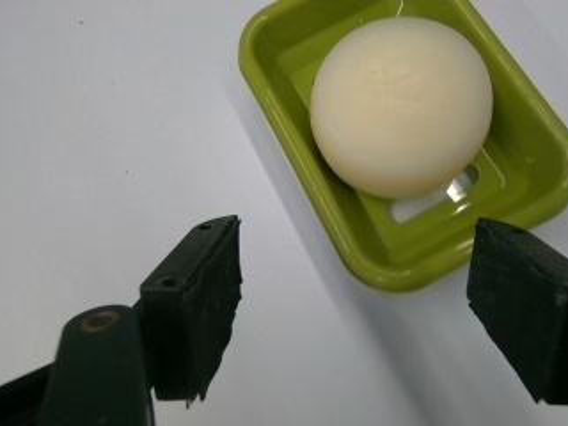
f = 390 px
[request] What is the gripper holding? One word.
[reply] Nothing
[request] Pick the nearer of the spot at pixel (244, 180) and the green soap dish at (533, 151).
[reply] The green soap dish at (533, 151), by the look of it.
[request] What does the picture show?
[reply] A robot gripper's open black jaws are near a green dish with a round cream object in it, on a white surface.
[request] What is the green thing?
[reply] It is a shallow dish with rounded corners and a slot in its base, like a soap dish.
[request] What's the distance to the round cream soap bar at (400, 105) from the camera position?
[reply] Depth: 0.128 m.
